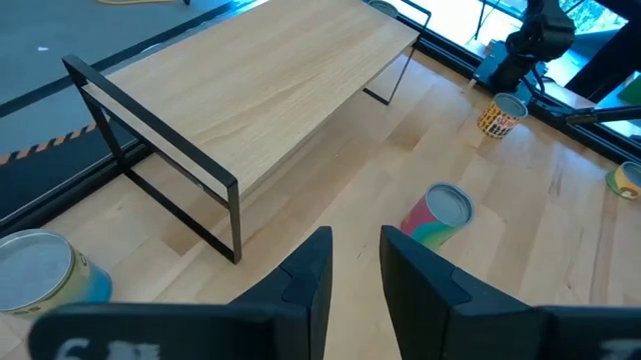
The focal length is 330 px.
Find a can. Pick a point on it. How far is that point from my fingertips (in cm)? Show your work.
Where the fingertips would meet: pixel (353, 240), depth ≈ 11.0 cm
Can: pixel (442, 214), depth ≈ 39.4 cm
Ahead = object depth - fingertip depth = 39.4 - 11.0 = 28.4 cm
Right of the fingertips ≈ 13.5 cm
Down from the fingertips ≈ 1.9 cm
Straight-line distance = sqrt(ahead^2 + right^2 + down^2) = sqrt(28.4^2 + 13.5^2 + 1.9^2) = 31.5 cm
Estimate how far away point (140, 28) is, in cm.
187.8
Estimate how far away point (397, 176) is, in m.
0.519
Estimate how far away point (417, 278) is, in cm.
7.2
